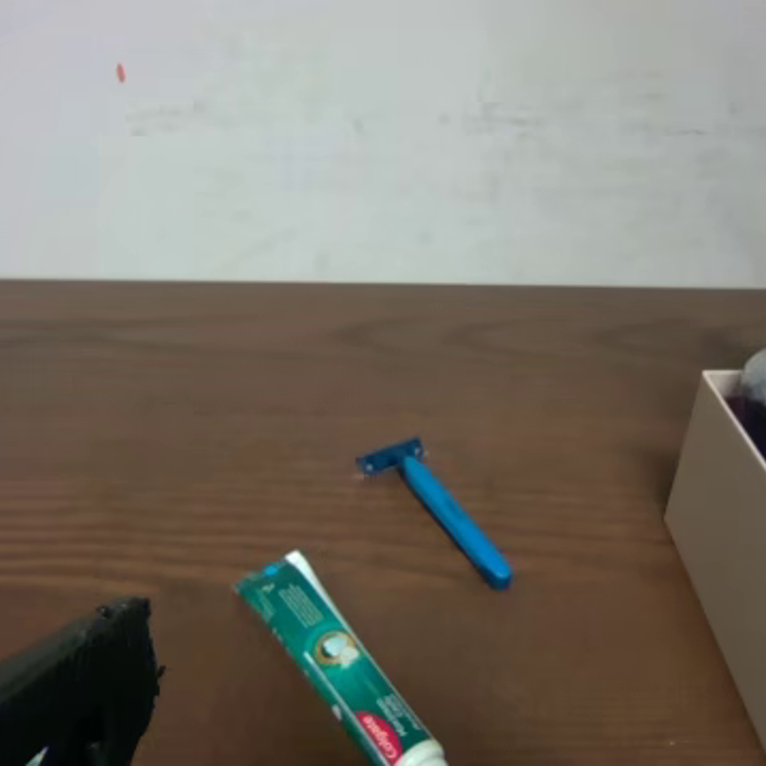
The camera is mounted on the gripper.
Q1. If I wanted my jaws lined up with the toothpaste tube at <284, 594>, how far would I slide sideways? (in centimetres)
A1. left 7.9 centimetres

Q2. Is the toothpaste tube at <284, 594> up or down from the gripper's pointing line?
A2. down

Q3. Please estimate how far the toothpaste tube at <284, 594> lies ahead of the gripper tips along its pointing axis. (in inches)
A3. roughly 6.2 inches

